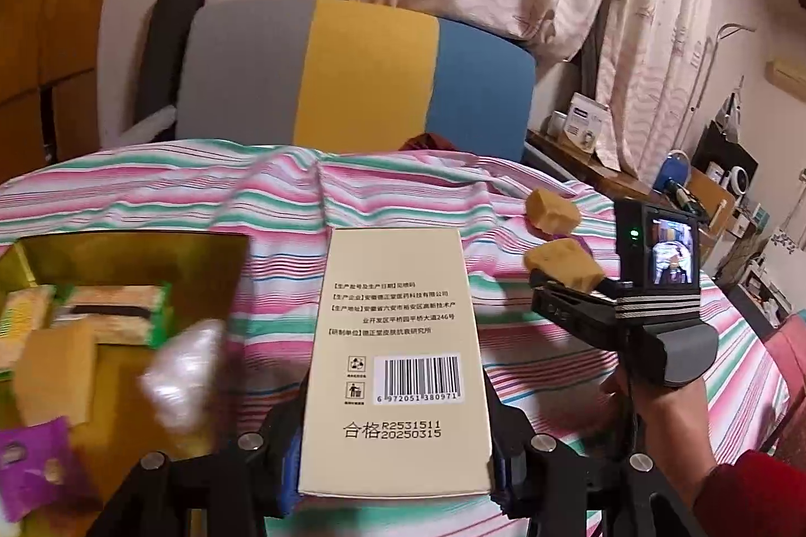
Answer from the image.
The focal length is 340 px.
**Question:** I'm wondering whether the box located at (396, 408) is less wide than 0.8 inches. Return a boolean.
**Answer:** False

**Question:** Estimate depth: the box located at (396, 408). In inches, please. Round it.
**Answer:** Around 3 inches.

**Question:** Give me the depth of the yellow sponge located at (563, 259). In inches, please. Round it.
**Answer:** Around 12 inches.

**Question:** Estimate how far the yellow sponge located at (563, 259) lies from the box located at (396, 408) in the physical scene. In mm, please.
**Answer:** Around 285 millimeters.

